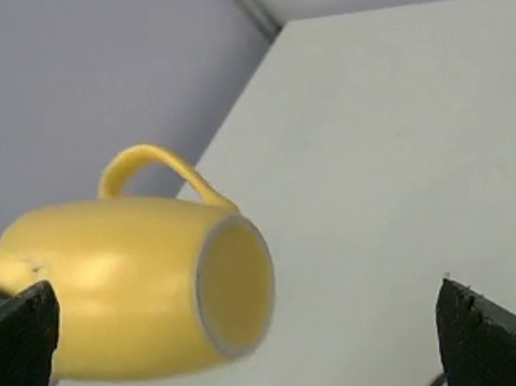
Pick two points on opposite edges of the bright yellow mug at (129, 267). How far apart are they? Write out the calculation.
Actual size ≈ 8.1 cm
Endpoints: (87, 201), (195, 370)
Apparent size = √((195 - 87)² + (370 - 201)²) = 201 px
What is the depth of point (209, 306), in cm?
23.0
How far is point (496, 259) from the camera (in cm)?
54.1
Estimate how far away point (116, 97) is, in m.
0.910
